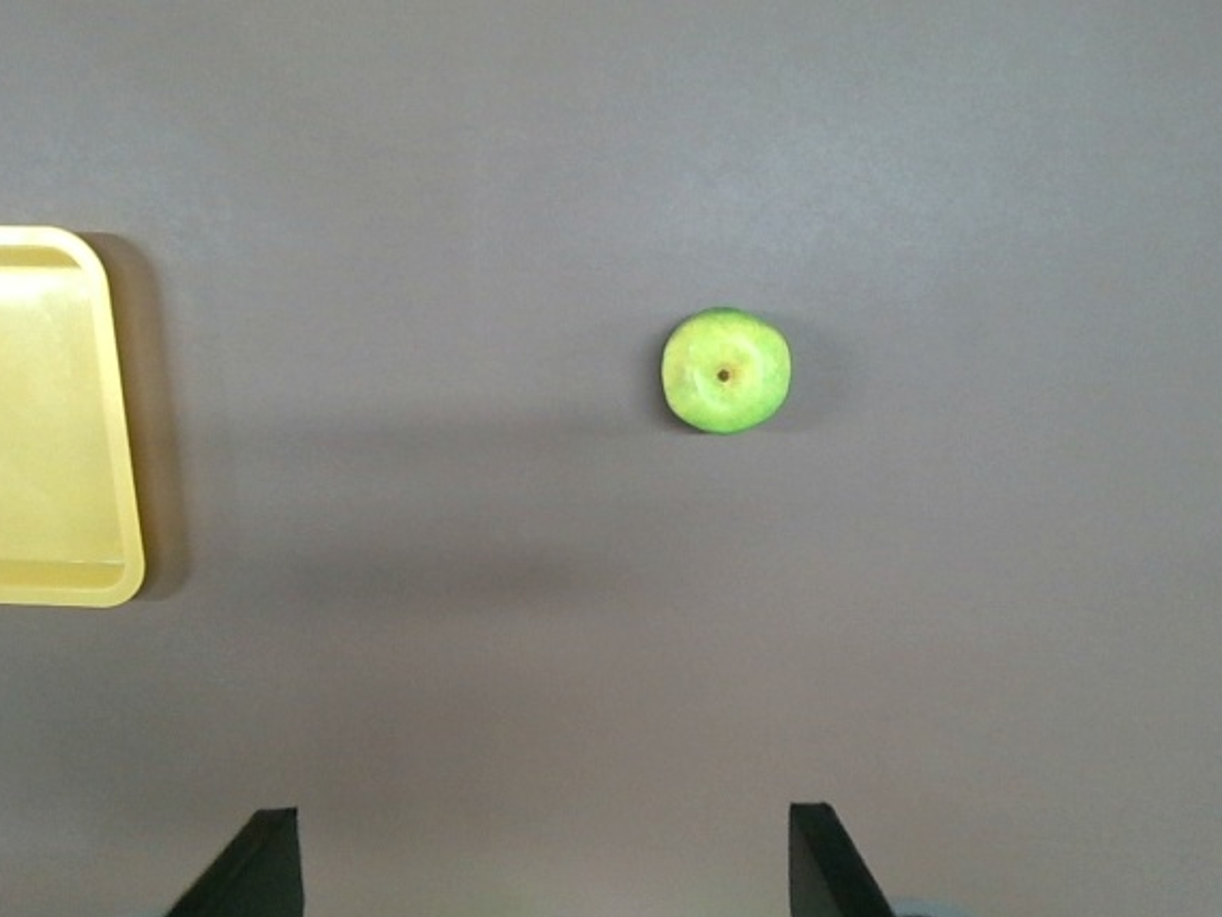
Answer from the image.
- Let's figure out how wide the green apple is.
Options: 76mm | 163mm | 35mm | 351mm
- 76mm
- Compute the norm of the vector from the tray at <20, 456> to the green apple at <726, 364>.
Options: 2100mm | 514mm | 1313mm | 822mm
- 514mm
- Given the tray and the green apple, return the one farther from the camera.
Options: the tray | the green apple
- the tray
